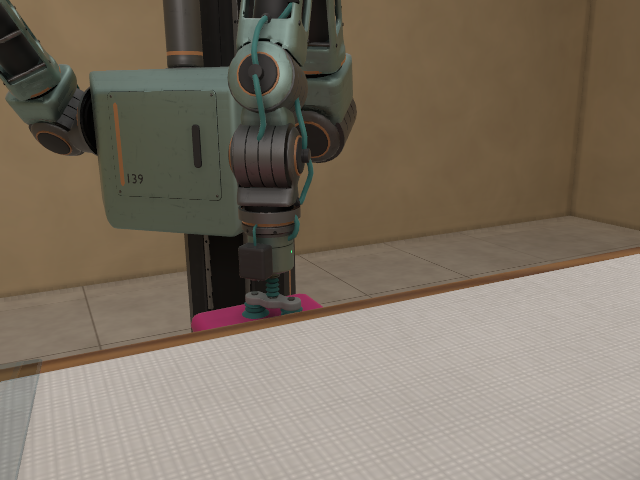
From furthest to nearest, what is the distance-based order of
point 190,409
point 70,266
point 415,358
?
point 70,266 → point 415,358 → point 190,409

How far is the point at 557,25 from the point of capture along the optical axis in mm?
3921

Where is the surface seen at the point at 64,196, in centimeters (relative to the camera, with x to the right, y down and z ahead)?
(-123.9, -21.1, 276.0)

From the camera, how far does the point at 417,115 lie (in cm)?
356.9

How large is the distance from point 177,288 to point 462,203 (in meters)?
2.044

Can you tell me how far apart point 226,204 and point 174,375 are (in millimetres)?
570

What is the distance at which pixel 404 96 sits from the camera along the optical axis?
11.470 ft

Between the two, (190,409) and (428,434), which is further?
(190,409)

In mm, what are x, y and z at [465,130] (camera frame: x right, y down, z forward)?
(962, -724, 3762)

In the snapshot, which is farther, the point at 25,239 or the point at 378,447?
the point at 25,239

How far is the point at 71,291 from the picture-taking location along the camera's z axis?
2811 millimetres

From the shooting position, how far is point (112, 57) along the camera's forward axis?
2.723 m

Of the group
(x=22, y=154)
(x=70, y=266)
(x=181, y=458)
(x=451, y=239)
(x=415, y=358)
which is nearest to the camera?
(x=181, y=458)

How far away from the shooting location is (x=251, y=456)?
28.5 cm

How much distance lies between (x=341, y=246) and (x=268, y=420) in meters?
3.215

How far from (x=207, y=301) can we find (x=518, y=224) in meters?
3.367

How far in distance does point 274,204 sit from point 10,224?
2.506 metres

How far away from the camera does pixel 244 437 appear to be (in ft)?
0.989

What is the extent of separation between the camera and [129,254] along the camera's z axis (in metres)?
2.959

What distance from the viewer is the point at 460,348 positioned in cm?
40.3

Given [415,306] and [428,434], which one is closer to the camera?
[428,434]

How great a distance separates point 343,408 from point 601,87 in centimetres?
434.5

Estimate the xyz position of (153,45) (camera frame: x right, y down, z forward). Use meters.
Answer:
(-0.817, -0.954, 2.793)
